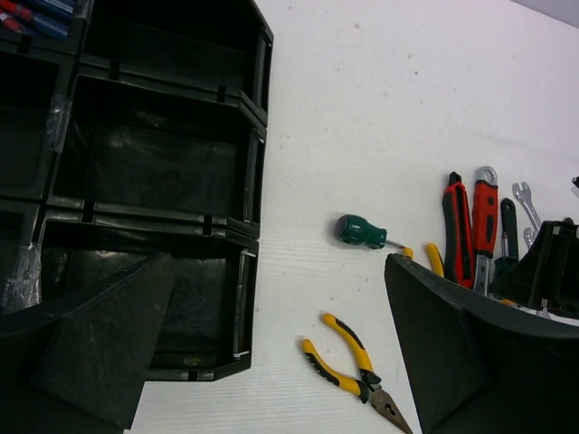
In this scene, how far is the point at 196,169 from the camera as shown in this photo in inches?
14.58

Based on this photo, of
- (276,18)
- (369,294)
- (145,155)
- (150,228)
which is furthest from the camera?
(276,18)

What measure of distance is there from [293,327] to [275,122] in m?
0.23

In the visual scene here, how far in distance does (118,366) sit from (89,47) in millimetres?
291

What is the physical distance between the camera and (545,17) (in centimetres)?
63.3

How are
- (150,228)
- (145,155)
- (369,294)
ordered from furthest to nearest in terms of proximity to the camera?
(369,294) > (145,155) > (150,228)

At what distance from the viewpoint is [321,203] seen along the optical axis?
412 mm

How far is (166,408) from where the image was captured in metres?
0.32

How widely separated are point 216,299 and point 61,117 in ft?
0.67

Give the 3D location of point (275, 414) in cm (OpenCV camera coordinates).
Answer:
(-1.6, 19.2, 34.9)

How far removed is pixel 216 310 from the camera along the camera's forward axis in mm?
349

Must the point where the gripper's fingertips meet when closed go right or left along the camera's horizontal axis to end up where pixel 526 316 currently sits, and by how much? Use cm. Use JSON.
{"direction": "right", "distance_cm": 5.8}

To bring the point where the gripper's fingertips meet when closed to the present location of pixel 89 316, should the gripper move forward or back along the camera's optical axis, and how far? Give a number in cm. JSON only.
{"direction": "back", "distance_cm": 6.0}

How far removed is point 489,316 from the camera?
0.08m

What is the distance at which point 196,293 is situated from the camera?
13.60 inches

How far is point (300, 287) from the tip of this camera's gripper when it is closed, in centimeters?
24.2

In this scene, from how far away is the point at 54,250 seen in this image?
0.28 meters

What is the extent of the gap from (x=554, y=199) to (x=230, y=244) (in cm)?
52.3

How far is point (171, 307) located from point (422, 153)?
36.7 centimetres

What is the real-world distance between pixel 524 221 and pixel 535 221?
1.8 centimetres

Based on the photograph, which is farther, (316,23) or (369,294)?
(316,23)

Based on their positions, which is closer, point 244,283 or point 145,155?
point 244,283

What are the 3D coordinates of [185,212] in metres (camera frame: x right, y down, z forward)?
(-0.085, -0.008, 0.283)

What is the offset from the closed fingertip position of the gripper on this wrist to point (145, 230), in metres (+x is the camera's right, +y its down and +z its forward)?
(-0.107, -0.010, 0.121)

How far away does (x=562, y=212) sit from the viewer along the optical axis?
545 millimetres

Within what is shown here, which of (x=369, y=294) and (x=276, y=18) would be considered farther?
(x=276, y=18)

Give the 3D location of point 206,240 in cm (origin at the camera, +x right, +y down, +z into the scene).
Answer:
(-7.2, 1.7, 30.0)
